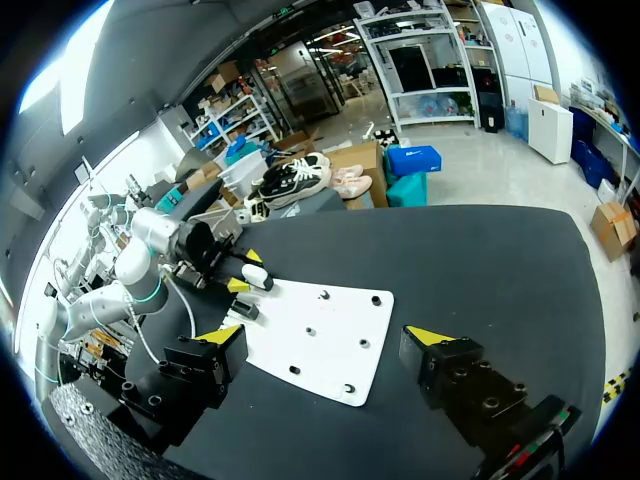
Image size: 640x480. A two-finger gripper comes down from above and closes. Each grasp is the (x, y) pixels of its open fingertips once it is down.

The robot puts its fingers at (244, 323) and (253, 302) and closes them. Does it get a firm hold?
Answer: Yes

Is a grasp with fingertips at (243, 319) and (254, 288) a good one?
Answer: No

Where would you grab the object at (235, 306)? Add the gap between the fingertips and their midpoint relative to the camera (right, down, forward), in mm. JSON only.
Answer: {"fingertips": [[239, 328], [251, 296]], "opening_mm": 67, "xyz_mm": [-143, 110, 353]}

